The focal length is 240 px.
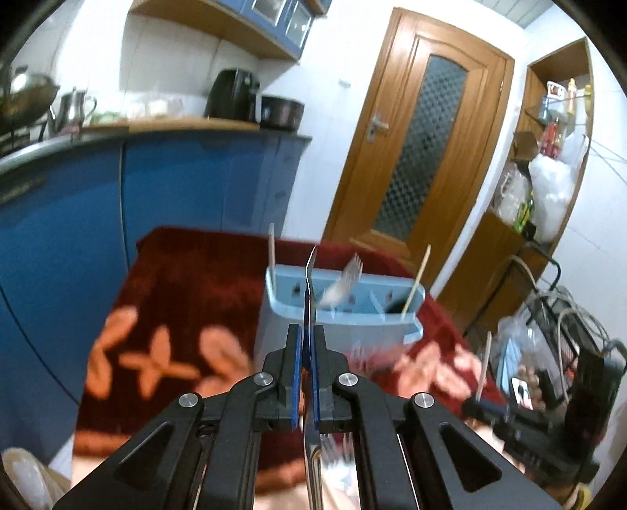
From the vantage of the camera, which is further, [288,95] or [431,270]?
[431,270]

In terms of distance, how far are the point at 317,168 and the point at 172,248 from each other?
129.2cm

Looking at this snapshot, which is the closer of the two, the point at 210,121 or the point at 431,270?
the point at 210,121

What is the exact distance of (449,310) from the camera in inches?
47.82

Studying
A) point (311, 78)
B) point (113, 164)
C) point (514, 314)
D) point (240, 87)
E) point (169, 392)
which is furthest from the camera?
point (311, 78)

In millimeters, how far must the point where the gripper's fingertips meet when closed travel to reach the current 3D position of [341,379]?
52

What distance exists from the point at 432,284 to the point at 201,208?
59.70 inches

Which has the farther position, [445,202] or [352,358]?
[445,202]

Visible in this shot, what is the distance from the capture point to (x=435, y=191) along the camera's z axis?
1.294 meters

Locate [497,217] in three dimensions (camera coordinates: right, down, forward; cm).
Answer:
(99.3, -27.0, 97.0)

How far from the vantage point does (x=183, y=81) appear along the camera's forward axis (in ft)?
2.662

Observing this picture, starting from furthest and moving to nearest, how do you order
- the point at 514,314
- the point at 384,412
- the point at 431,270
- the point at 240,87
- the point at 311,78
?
the point at 431,270, the point at 311,78, the point at 240,87, the point at 514,314, the point at 384,412

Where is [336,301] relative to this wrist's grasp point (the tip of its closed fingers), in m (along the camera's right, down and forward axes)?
(0.028, -0.002, 0.107)

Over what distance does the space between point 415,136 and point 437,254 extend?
2.529 feet

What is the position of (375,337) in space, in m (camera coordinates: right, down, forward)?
(0.065, 0.066, 0.223)

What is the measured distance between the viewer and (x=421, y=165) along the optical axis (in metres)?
1.258

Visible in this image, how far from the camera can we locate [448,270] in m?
1.433

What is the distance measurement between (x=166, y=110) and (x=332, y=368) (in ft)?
3.069

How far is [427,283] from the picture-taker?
1565mm

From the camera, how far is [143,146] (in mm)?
431

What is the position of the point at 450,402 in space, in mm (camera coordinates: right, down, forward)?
(198, 185, 256)

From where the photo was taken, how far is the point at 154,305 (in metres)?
0.275

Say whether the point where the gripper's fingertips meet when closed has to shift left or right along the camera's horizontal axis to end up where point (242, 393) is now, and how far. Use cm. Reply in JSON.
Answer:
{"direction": "left", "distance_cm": 2.2}

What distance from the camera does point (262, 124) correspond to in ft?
3.848

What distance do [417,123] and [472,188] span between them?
52.3 cm

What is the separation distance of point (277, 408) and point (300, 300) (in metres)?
0.188

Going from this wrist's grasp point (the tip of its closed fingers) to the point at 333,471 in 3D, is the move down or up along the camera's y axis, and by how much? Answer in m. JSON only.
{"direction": "down", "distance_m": 0.154}
